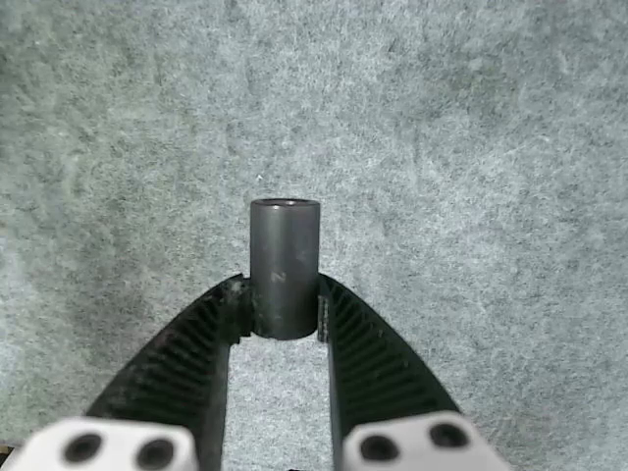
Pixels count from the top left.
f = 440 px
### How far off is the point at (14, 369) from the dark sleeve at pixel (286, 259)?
about 21.7 cm

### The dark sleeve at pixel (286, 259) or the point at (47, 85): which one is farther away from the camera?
the point at (47, 85)

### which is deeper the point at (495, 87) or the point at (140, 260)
the point at (140, 260)

